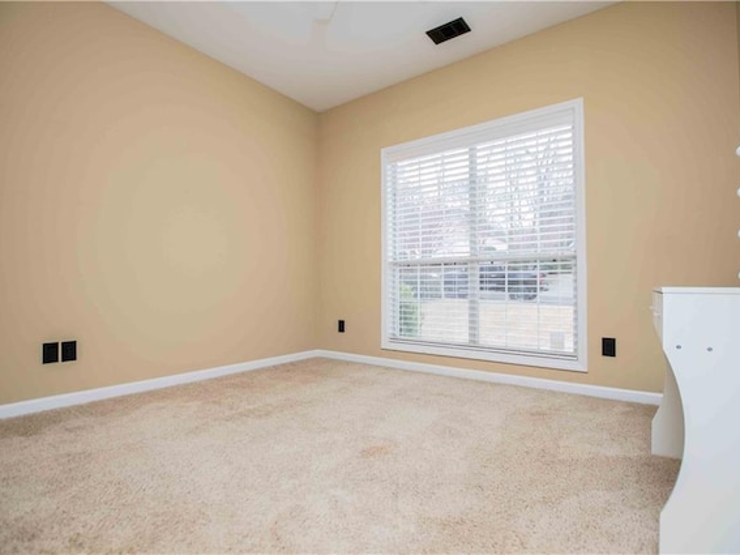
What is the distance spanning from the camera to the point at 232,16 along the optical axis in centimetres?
241

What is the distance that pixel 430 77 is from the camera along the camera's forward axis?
310cm

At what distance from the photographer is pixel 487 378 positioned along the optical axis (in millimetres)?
2762

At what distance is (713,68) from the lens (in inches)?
84.2

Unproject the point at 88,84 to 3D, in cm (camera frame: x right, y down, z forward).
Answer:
(-165, -113, 221)

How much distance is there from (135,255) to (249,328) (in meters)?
1.02

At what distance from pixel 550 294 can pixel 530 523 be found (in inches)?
70.9

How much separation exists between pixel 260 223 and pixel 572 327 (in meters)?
2.44

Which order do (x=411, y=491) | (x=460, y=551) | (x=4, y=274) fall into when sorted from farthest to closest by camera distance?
(x=4, y=274) → (x=411, y=491) → (x=460, y=551)

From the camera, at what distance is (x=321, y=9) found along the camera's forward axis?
2.37 metres

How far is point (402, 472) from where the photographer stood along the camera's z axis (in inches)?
53.9

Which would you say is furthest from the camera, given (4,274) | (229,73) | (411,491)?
(229,73)

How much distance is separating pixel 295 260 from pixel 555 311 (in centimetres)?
216

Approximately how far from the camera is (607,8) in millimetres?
2420

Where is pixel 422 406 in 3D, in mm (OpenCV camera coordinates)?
(286, 715, 2148)

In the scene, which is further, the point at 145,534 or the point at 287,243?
the point at 287,243

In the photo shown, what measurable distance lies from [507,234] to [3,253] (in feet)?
9.72

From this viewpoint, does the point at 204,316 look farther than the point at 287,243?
No

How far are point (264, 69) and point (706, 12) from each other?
2813 mm

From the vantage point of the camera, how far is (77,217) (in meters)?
2.16

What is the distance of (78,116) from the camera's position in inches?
85.3

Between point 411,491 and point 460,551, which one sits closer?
point 460,551

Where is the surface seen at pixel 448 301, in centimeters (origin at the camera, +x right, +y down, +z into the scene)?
(61, 19, 306)
